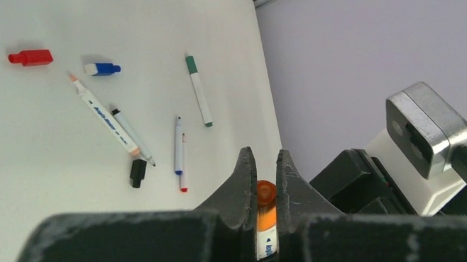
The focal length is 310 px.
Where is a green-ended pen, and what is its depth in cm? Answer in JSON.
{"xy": [199, 90], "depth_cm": 50.6}
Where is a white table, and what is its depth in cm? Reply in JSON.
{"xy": [27, 184], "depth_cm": 27.0}
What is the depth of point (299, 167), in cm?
76.5
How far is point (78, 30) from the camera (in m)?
0.35
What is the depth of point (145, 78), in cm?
42.0
